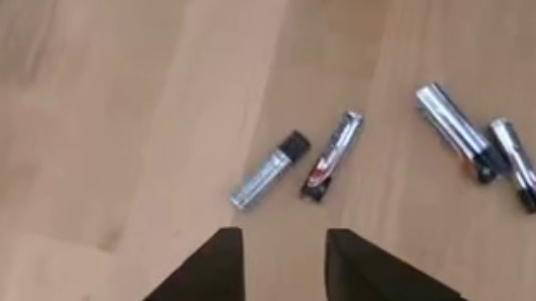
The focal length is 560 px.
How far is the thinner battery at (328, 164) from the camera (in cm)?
24.8
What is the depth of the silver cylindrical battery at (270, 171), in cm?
24.8
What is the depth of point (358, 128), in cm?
25.0
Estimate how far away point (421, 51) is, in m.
0.256
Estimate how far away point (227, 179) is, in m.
0.254
